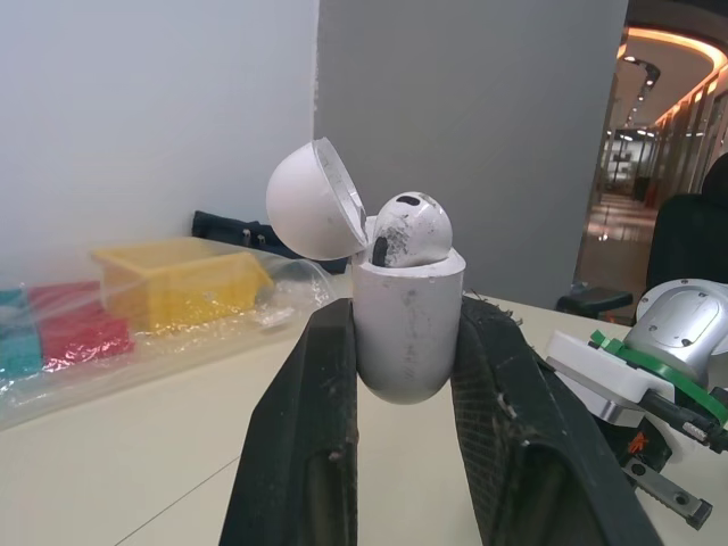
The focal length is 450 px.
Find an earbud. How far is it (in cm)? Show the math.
Pixel: (413, 228)
Endpoints: (374, 230), (451, 230)
Apparent size = 451 - 374 = 77 px
True size ≈ 1.4 cm
Depth = focal length × true size / apparent size = 450 × 1.4 / 77 = 8.2 cm
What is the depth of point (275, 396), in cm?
6.8
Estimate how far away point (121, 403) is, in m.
0.363
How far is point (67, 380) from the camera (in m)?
0.364
